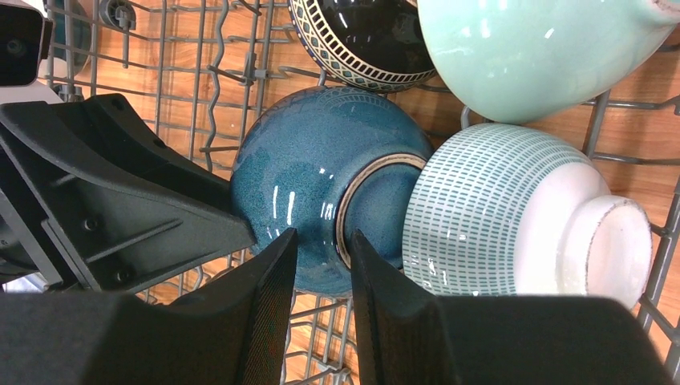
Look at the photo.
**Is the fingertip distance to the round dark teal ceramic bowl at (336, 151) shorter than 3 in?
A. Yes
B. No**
A

